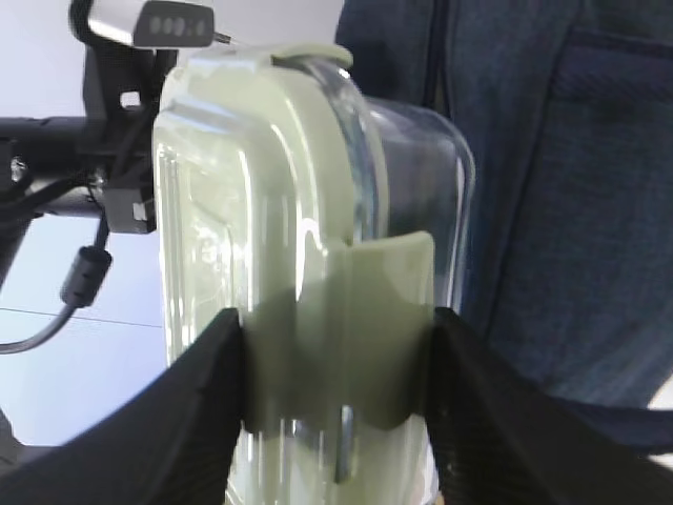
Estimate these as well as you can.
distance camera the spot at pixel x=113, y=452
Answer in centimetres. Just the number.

6.6

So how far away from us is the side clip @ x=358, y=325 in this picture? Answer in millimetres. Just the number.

96

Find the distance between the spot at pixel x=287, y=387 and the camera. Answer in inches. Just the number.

4.0

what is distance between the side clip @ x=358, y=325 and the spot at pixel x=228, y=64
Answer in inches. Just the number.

2.5

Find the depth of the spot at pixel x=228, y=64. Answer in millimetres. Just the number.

115

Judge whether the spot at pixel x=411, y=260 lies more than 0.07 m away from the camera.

Yes

